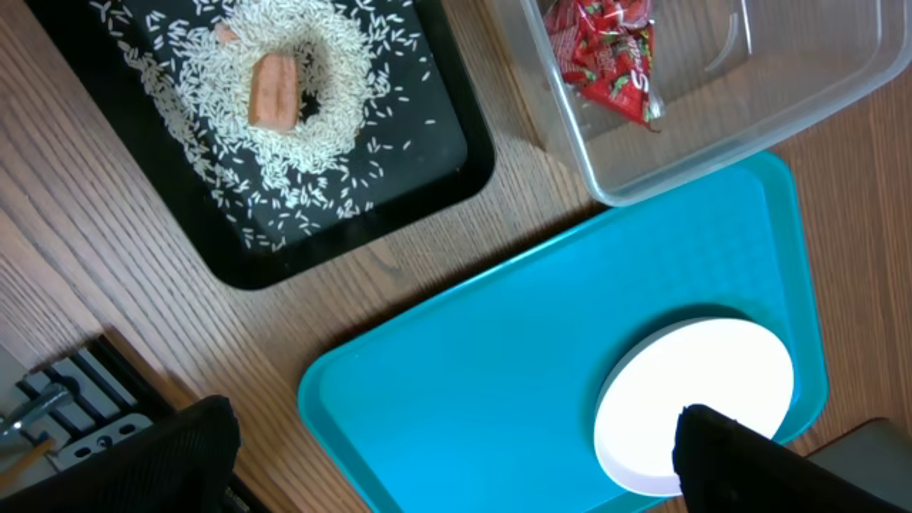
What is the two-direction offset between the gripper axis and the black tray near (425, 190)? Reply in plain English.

To center the black tray near (425, 190) on the tool axis, the gripper moves 2.2 centimeters to the left and 2.5 centimeters down.

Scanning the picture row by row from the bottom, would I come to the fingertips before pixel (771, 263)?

Yes.

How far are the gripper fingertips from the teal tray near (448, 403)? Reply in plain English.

From the end effector fingertips to the teal tray near (448, 403) it is 29.9 centimeters.

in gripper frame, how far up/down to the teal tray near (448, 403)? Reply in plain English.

For the arm to point straight at the teal tray near (448, 403), its up/down shift in gripper coordinates is 20.4 centimeters down.

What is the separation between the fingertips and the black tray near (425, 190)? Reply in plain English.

From the fingertips, the distance to the black tray near (425, 190) comes to 23.5 centimeters.

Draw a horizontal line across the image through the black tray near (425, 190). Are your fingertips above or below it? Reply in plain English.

In the image, the fingertips are below the black tray near (425, 190).

